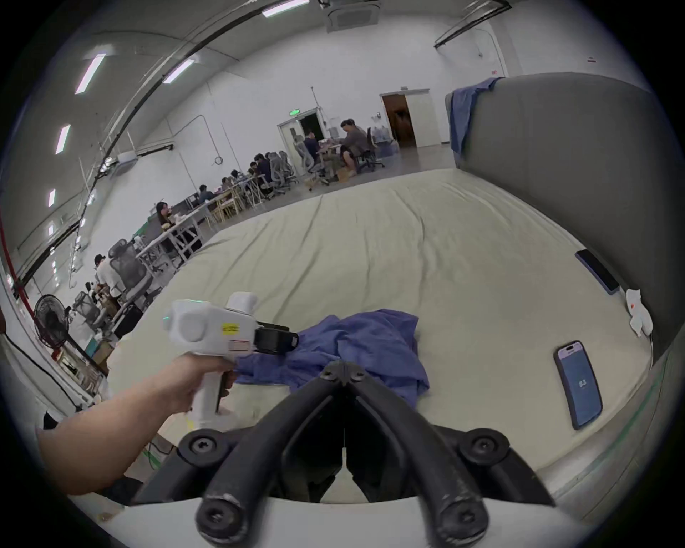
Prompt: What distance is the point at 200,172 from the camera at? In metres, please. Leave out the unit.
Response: 6.252

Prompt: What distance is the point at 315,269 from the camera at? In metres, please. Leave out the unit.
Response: 0.595

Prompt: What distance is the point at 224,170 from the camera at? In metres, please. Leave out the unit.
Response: 6.319

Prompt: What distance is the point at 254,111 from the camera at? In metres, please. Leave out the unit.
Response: 5.038

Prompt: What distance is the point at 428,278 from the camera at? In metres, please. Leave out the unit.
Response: 0.431

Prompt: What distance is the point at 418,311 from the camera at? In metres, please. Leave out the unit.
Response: 0.370

